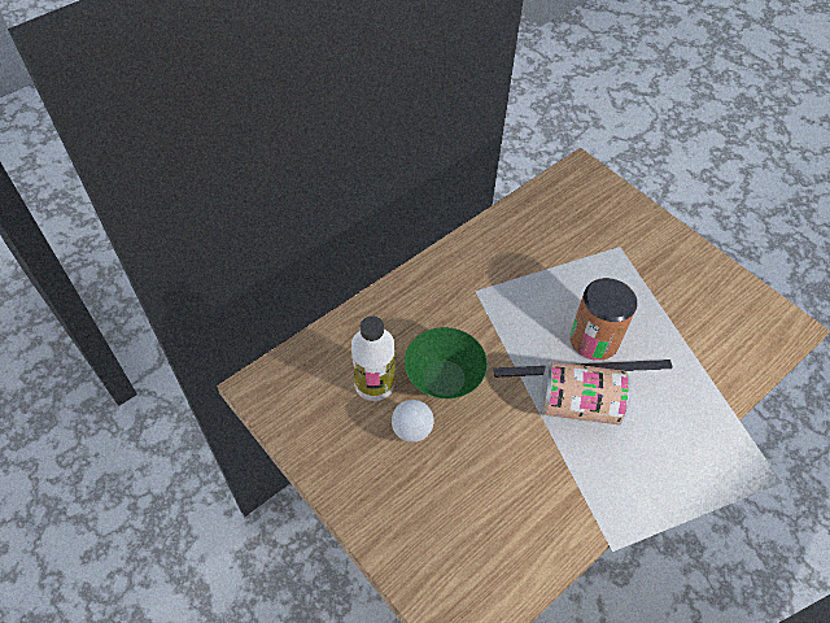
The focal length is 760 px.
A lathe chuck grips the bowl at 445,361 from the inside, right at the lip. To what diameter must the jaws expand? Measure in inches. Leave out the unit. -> 4.4
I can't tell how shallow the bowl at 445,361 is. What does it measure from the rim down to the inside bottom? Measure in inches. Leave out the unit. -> 1.8
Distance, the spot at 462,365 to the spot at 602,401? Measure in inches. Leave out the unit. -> 8.1
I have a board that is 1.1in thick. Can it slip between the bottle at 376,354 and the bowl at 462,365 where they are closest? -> no
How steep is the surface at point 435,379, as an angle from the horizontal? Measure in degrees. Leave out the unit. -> 0
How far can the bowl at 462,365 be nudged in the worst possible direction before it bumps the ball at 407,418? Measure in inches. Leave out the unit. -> 0.5
